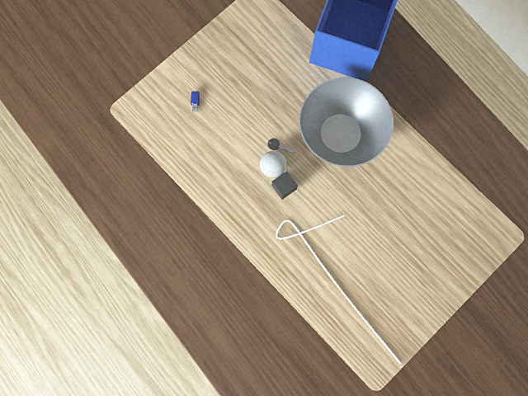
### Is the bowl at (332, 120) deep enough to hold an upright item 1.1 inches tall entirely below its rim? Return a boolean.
true

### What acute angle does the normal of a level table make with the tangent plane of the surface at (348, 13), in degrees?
90

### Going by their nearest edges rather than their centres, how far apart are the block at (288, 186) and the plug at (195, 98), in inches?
6.9

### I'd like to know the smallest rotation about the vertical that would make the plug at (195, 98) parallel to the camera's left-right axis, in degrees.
89

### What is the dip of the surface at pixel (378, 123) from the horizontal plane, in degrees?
56

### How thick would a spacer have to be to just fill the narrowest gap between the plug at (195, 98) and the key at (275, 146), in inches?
5.0

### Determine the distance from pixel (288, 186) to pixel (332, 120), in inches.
5.5

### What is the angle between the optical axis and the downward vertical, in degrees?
12

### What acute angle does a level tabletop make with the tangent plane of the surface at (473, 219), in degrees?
0

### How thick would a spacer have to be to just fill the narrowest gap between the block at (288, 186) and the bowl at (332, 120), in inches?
2.0

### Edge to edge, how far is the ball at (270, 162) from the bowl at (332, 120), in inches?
1.7

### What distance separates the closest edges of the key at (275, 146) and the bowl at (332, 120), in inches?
1.6

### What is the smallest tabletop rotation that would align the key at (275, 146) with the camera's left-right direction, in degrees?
14

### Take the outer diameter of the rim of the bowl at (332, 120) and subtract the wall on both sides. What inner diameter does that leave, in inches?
5.6

